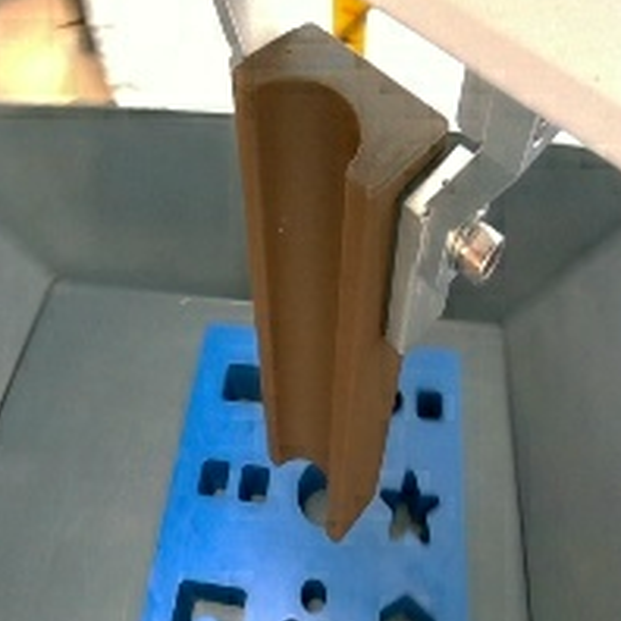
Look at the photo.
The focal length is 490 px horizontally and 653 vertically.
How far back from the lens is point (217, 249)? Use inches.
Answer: 19.6 in or so.
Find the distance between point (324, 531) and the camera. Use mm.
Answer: I'd say 362 mm.
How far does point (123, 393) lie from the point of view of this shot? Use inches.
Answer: Depth: 18.9 in.
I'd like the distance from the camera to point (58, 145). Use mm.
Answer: Estimated at 444 mm.
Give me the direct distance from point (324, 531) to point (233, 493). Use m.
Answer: The distance is about 0.075 m.
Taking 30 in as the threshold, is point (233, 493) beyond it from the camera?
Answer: No
